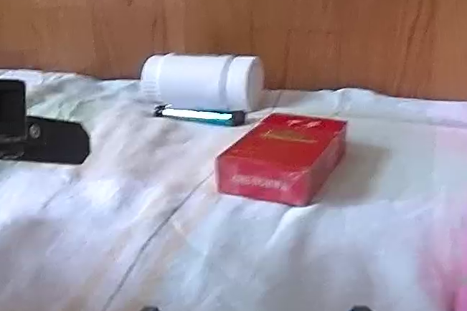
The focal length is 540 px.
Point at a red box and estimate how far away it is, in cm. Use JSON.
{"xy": [285, 159], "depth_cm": 30.3}
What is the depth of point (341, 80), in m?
0.512
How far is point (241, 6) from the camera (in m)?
0.497
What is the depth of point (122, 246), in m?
0.259
